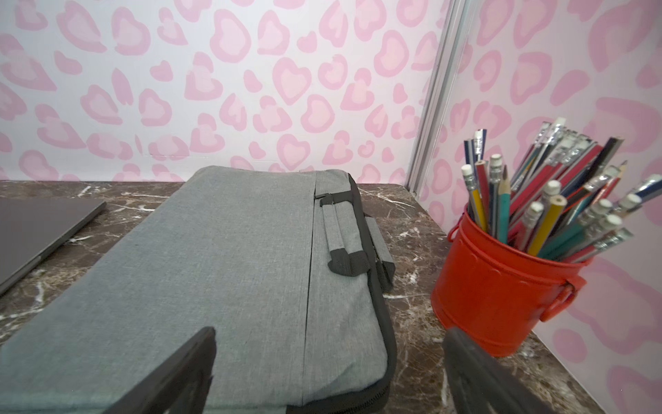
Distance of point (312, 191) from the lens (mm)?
401 mm
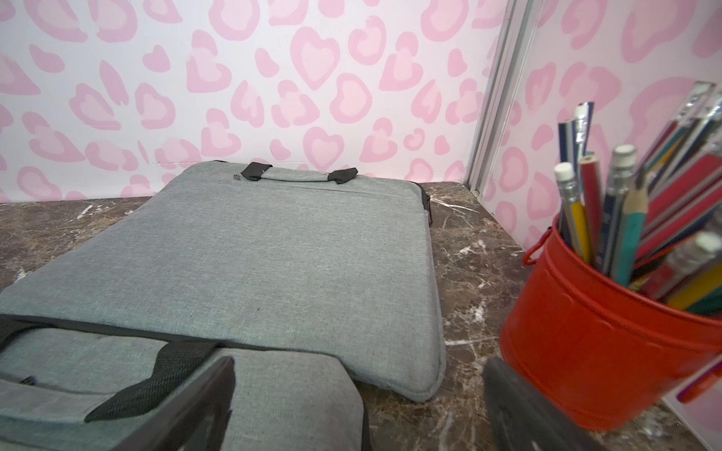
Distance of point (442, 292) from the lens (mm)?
273 mm
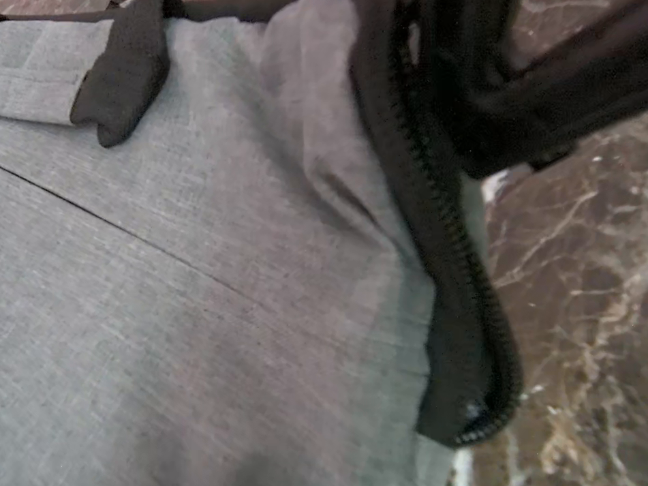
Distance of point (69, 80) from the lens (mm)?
161 mm
